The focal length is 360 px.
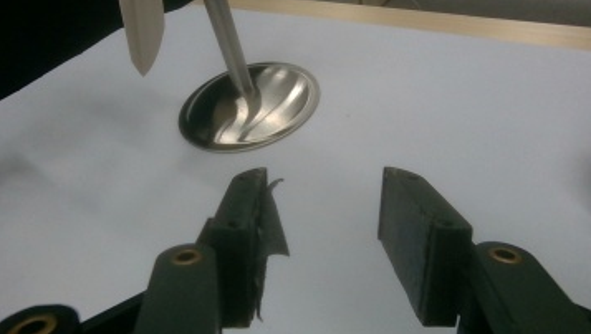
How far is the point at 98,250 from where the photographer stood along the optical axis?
10.80 inches

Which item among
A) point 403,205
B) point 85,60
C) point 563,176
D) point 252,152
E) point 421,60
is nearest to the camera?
point 403,205

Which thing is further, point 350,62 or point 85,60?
point 85,60

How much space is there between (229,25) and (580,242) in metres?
0.294

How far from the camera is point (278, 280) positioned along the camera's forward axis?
23.3 cm

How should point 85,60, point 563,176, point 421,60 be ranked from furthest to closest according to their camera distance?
1. point 85,60
2. point 421,60
3. point 563,176

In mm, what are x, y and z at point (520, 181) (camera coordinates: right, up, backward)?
(158, -10, -253)

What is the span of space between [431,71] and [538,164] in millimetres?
142

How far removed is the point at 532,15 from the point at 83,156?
1.916m

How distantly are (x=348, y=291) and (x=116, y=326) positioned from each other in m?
0.177

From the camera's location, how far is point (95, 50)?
20.70 inches

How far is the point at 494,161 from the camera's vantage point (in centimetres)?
26.9

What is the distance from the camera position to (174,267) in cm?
6.6

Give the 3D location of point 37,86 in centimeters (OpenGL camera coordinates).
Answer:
(-34.4, 10.7, -47.4)

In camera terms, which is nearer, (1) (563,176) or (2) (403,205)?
(2) (403,205)

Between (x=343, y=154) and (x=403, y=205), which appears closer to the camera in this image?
(x=403, y=205)

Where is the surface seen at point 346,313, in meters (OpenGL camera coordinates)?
(0.030, -0.087, -0.212)

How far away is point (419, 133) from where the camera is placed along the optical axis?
0.303 m

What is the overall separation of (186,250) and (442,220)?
0.166 feet

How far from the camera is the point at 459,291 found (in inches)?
2.80

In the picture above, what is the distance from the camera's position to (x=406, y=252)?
3.17 inches

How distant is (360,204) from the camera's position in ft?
0.866

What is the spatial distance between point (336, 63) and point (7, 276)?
1.170 feet
